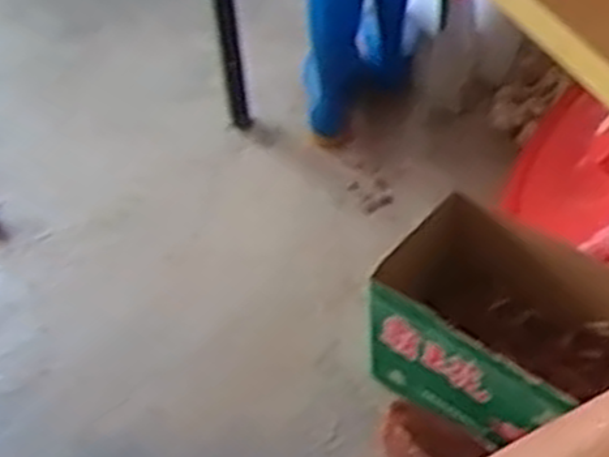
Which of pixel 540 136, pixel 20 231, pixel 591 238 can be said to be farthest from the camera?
pixel 20 231

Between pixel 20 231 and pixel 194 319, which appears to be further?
pixel 20 231

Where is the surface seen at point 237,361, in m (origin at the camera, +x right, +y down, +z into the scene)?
(-0.081, 0.162, 1.252)

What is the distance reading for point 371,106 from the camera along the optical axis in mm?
1517

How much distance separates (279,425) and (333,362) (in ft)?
0.32

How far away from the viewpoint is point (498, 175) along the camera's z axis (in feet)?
4.66

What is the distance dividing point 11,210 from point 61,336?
0.28 m

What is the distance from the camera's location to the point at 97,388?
1217 millimetres

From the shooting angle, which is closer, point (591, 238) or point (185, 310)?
point (591, 238)

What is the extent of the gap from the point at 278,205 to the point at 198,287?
17.6cm

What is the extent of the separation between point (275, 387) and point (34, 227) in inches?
18.50

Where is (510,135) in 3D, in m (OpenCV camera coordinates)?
(0.287, -0.130, 1.438)

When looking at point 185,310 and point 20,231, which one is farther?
point 20,231

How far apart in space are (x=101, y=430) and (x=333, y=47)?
57.5 cm

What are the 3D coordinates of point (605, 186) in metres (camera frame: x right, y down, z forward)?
(0.352, -0.049, 1.207)

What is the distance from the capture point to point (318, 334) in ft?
4.10

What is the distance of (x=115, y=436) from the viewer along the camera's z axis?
1174 mm

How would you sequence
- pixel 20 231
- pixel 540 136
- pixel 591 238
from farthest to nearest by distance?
1. pixel 20 231
2. pixel 540 136
3. pixel 591 238

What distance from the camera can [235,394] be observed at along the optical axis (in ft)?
4.04

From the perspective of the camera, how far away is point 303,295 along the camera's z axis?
1.30m

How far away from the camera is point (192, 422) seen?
3.985ft

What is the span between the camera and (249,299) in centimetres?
131.3

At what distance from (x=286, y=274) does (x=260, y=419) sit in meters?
0.20
